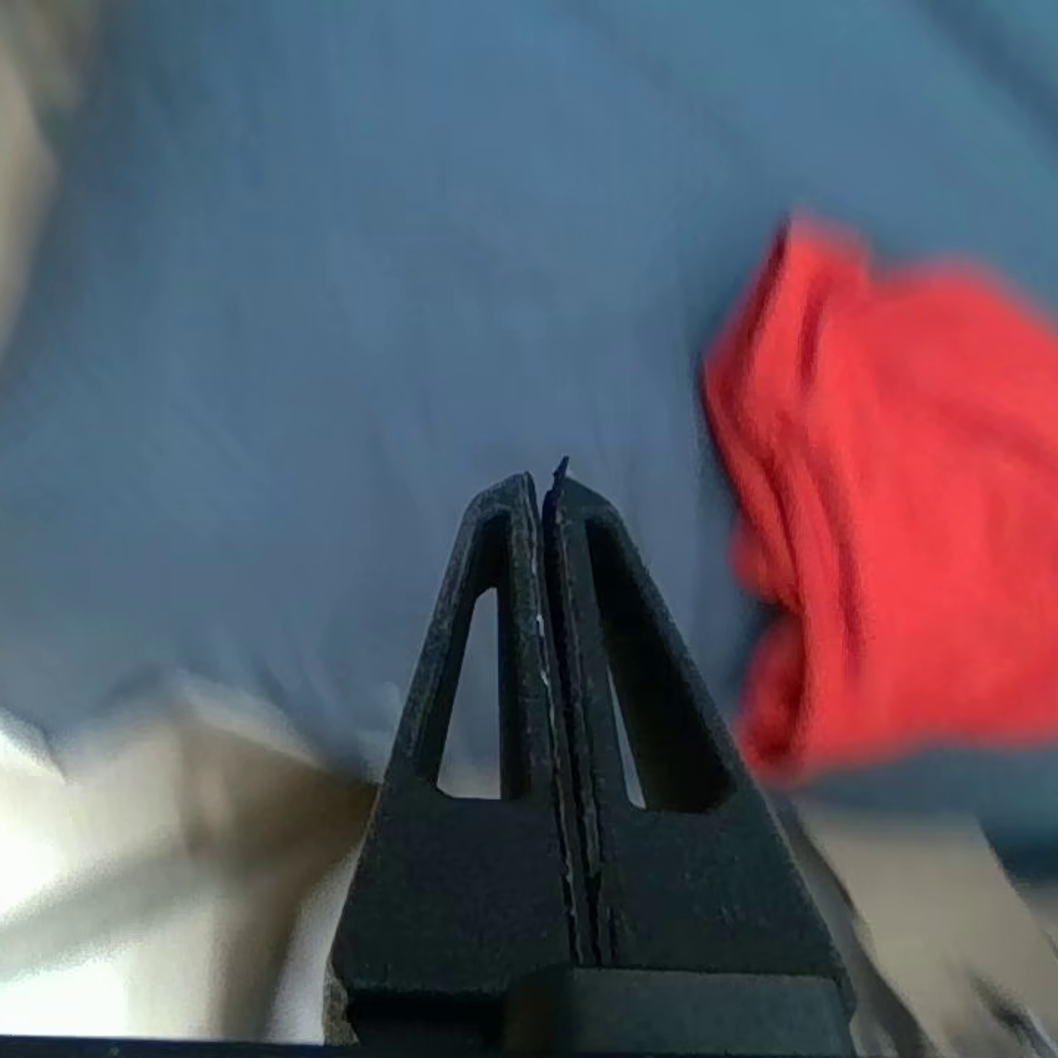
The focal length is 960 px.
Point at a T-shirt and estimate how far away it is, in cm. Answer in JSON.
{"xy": [1013, 531], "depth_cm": 37.6}
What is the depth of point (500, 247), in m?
0.331
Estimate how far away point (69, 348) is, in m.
0.298
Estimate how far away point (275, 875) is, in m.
0.812
